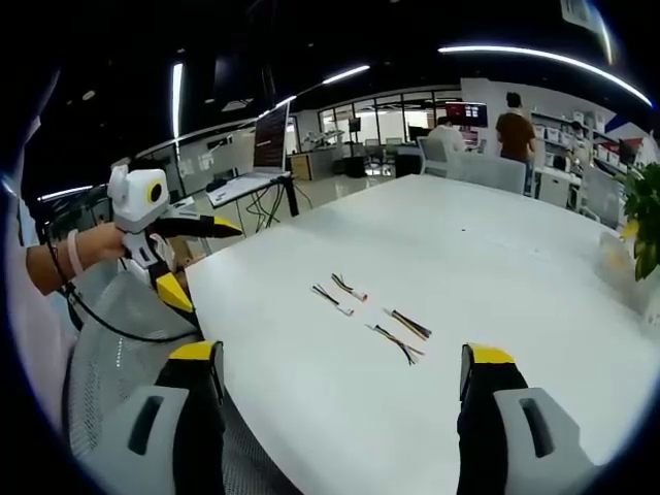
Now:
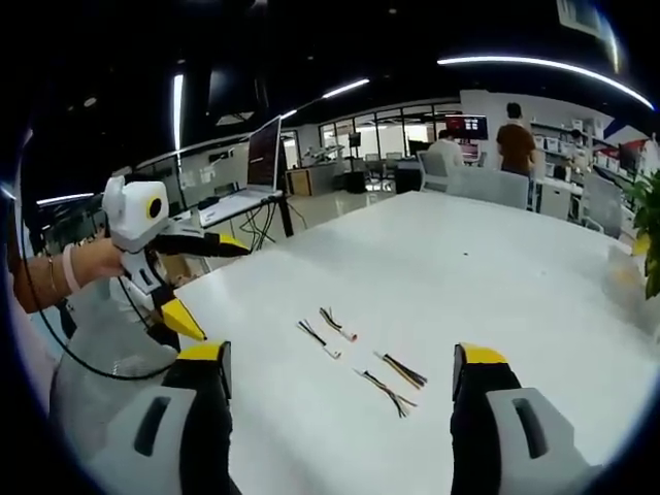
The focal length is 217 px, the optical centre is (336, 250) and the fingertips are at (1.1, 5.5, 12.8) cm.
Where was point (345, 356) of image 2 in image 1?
[357, 313]
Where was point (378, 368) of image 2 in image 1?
[388, 323]
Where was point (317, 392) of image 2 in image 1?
[332, 345]
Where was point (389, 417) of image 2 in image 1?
[398, 364]
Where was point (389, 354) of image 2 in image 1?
[396, 310]
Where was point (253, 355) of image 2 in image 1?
[267, 316]
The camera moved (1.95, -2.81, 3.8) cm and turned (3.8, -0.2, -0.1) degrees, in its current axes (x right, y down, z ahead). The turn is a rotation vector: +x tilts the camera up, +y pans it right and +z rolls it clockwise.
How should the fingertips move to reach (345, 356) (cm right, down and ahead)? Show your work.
Match in image 1: (357, 313)
Lens distortion: too large to triangulate
Depth ≈ 27.1 cm
Right of the camera ≈ 1.3 cm
Down from the camera ≈ 14.4 cm
From the fingertips = (right, down, depth) - fingertips = (1.3, 14.4, 27.1) - (1.1, 5.5, 12.8) = (0.2, 8.9, 14.3) cm
Between the fingers? no
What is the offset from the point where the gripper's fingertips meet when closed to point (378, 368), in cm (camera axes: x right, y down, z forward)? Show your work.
Match in image 1: (388, 323)
Lens distortion: too large to triangulate
Depth ≈ 24.3 cm
Right of the camera ≈ 5.4 cm
Down from the camera ≈ 15.0 cm
From the fingertips = (right, down, depth) - fingertips = (5.4, 15.0, 24.3) - (1.1, 5.5, 12.8) = (4.3, 9.5, 11.5) cm
Between the fingers? no
